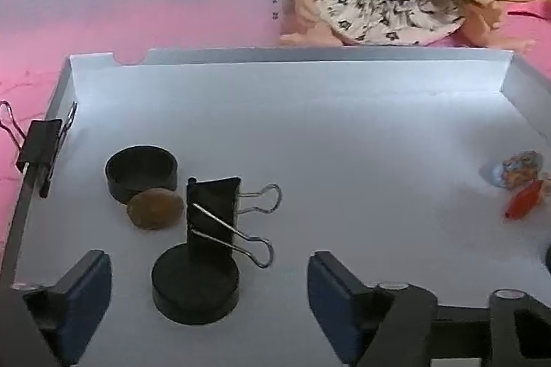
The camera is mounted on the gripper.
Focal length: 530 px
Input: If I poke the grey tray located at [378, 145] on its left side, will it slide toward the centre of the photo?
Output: no
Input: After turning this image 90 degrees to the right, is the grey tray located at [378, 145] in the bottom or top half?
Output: bottom
